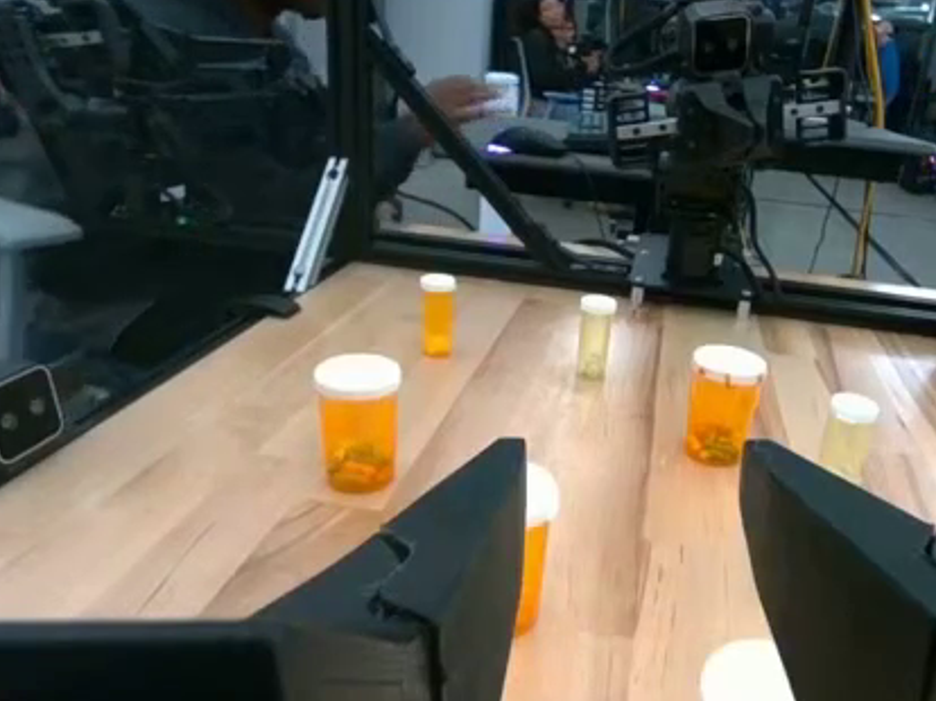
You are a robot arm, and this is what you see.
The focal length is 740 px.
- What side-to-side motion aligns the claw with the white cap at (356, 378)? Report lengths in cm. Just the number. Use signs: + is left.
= 12.6
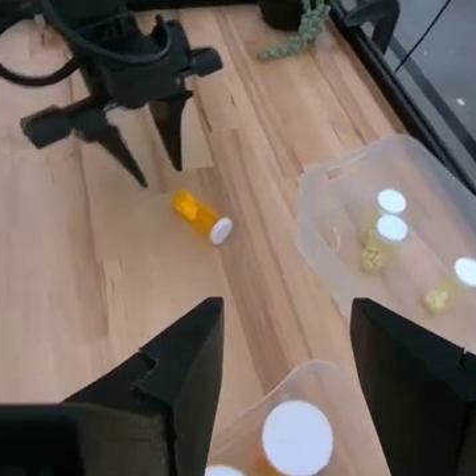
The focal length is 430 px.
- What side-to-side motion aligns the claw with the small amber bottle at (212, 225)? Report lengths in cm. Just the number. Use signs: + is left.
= 5.1
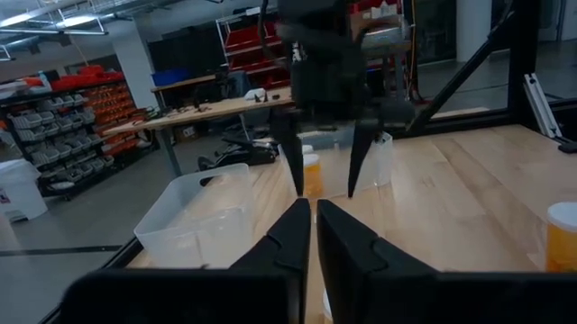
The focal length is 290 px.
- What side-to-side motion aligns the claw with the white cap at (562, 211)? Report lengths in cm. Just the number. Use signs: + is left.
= -25.3
